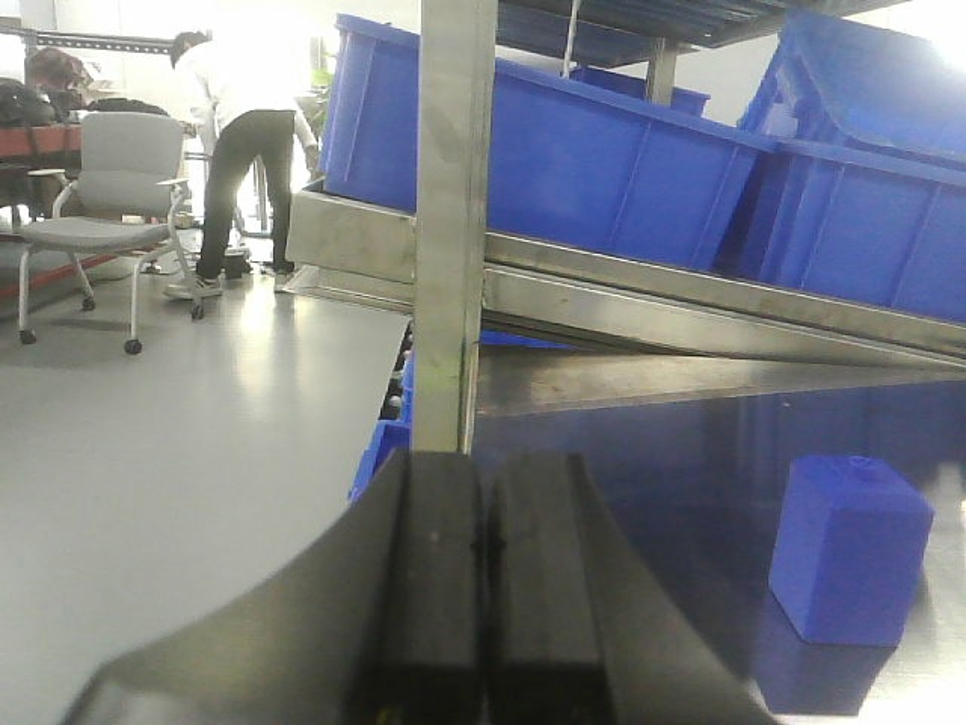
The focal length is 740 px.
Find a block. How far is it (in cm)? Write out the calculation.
Pixel: (849, 549)
Opposite edges: (831, 643), (868, 458)
Size in the image = sqrt((868 - 831)**2 + (643 - 458)**2) = 189 px
True size ~ 8.1 cm
Distance = focal length * true size / size in the image = 740 * 8.1 / 189 = 31.7 cm
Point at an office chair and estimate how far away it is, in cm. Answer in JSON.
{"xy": [113, 198], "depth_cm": 272.1}
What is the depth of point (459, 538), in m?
0.091
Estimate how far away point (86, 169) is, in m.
2.666
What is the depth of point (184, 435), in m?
1.924
